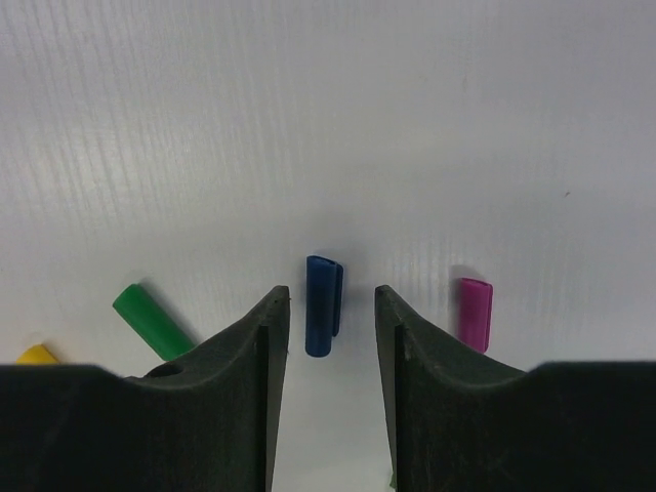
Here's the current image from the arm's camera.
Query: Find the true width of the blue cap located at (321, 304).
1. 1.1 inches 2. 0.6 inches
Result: 2
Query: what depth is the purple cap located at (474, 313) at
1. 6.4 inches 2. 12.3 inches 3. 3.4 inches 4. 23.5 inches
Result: 1
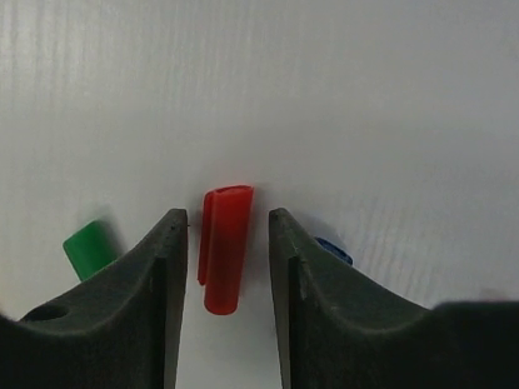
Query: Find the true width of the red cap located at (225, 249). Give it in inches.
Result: 0.6 inches
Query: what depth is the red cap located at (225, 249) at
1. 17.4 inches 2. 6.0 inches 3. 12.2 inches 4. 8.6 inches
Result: 2
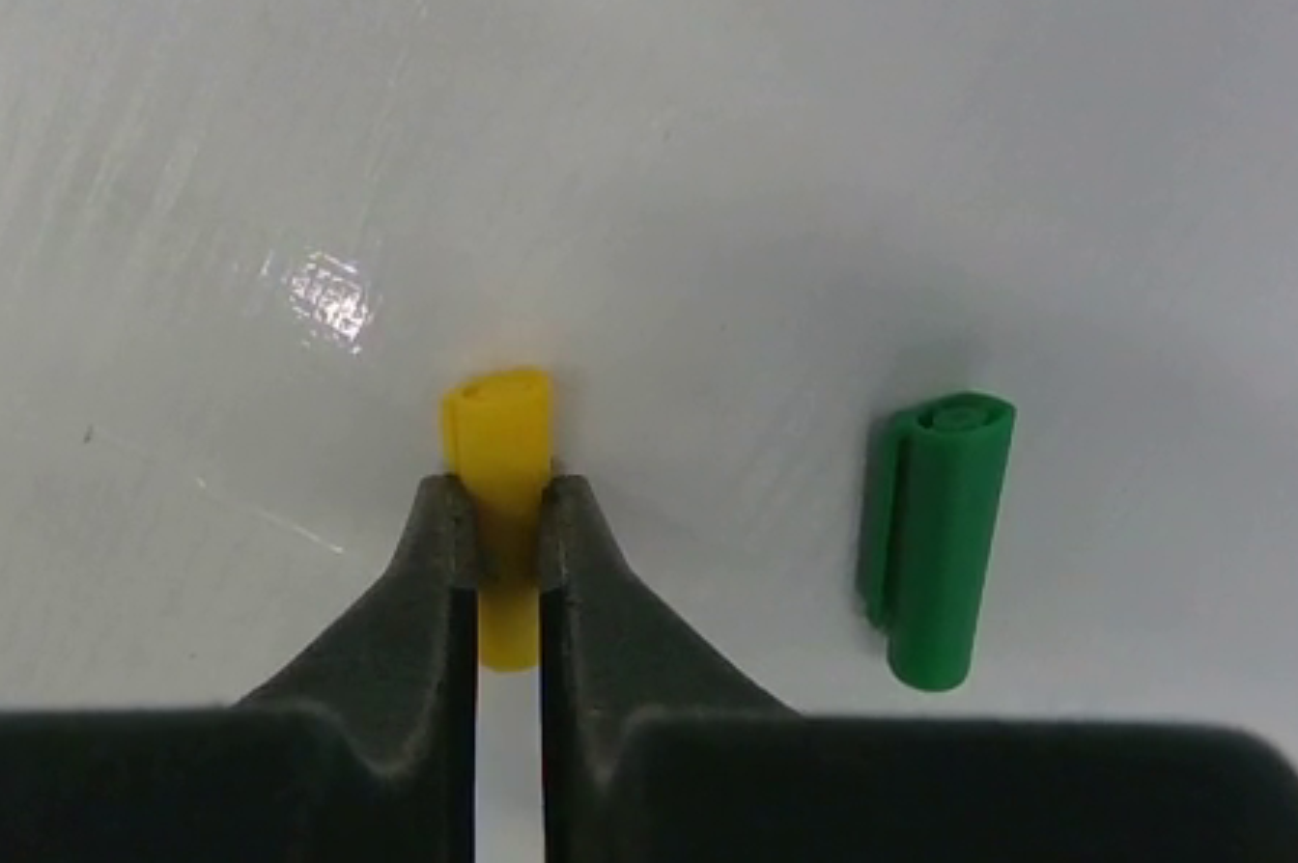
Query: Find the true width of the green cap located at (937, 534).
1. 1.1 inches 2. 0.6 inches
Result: 2
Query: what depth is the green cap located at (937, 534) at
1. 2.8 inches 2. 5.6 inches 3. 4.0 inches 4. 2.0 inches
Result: 2
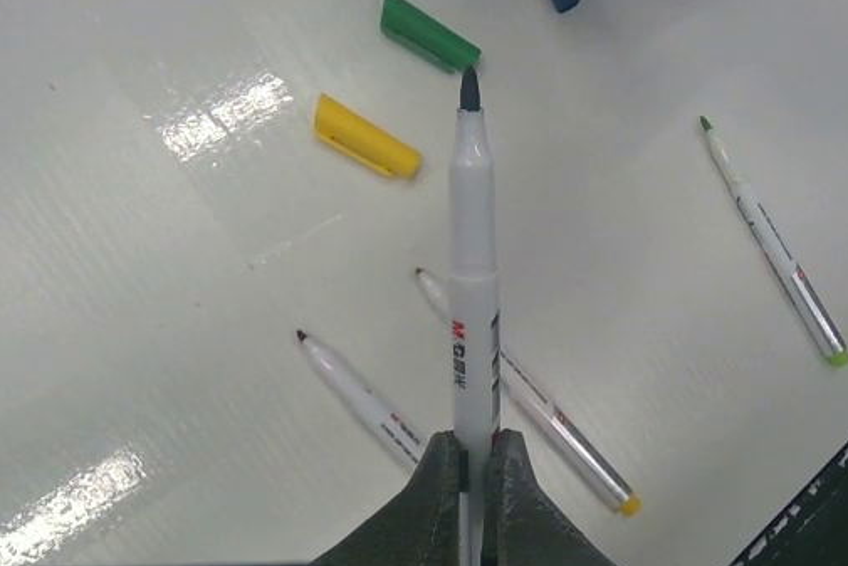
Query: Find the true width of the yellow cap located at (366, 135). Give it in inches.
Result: 0.6 inches
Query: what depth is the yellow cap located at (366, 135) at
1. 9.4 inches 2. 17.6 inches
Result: 1
